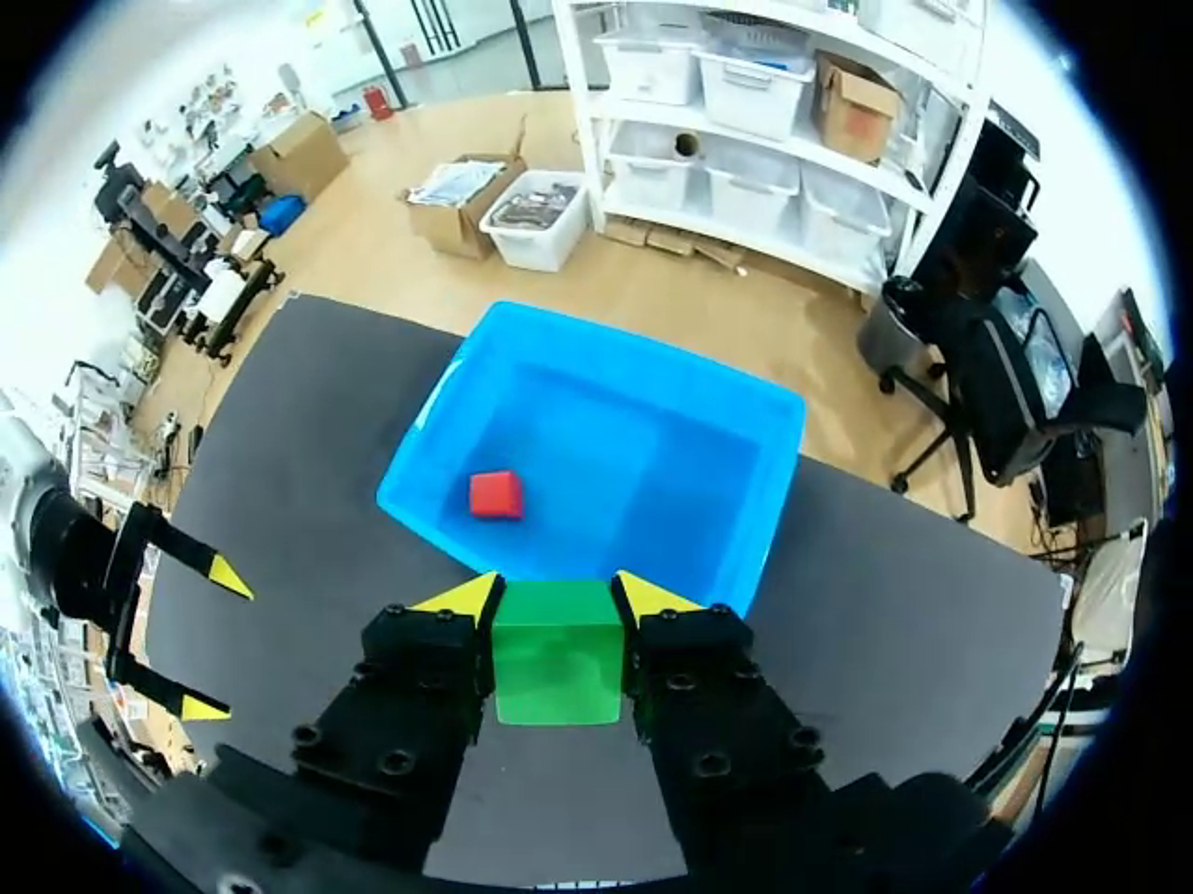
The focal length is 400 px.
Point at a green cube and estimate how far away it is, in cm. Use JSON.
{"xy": [556, 677], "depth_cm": 8.7}
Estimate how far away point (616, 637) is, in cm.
8.8
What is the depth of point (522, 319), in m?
0.27
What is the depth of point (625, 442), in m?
0.28
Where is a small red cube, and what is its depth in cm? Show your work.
Location: (494, 492)
Opposite edges: (470, 496), (521, 496)
Apparent size = 521 - 470 = 51 px
Actual size ~ 3.4 cm
Depth = focal length * actual size / apparent size = 400 * 3.4 / 51 = 26.7 cm
